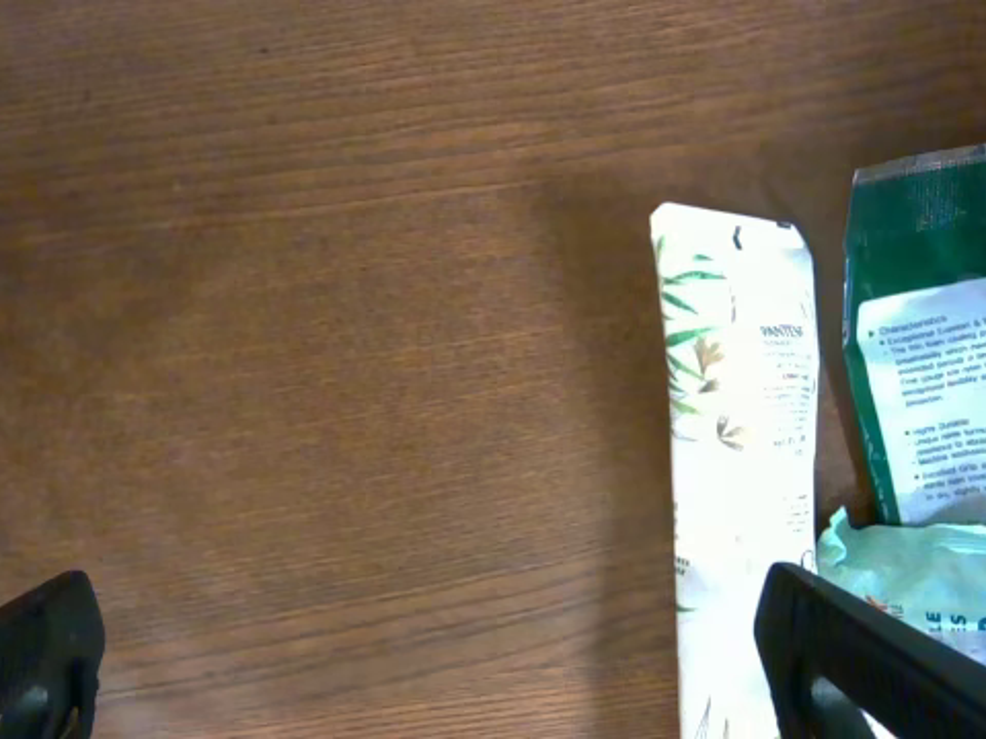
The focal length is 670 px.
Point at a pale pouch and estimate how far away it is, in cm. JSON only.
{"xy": [730, 257], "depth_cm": 20.3}
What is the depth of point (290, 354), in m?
0.239
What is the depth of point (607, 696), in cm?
23.2
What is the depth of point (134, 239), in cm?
24.3
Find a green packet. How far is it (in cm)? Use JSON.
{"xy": [968, 222], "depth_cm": 22.2}
